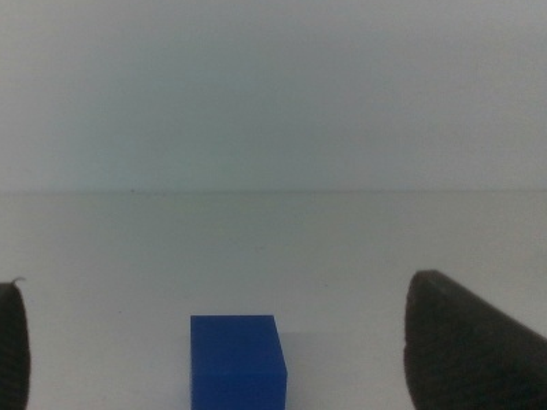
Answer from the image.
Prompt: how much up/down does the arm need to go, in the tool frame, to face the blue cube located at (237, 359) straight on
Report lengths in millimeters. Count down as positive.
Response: 150

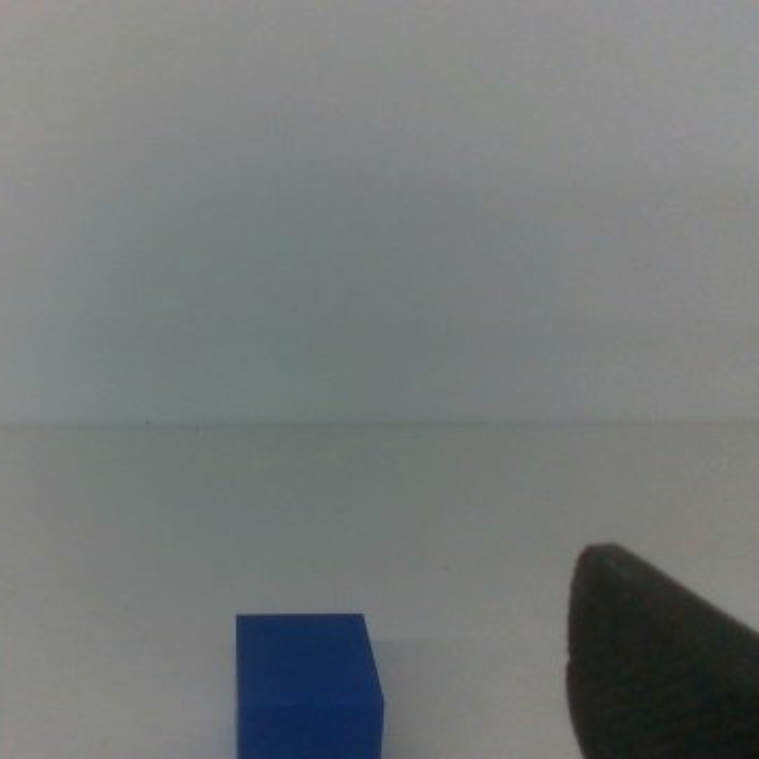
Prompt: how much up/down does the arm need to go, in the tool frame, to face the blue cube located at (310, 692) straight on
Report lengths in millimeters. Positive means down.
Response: 151

